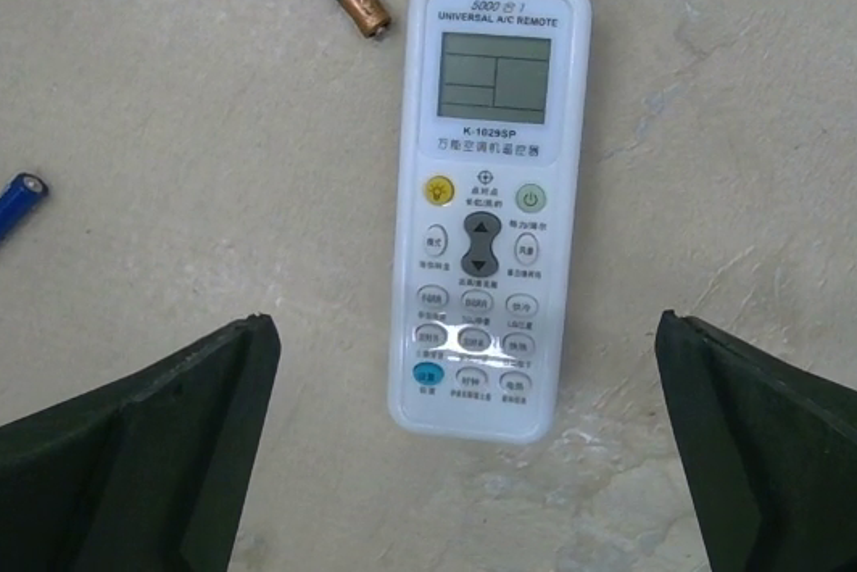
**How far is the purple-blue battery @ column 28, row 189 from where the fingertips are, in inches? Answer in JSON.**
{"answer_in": 6.3}

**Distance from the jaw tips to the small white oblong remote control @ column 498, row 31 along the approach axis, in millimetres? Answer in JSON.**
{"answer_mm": 75}

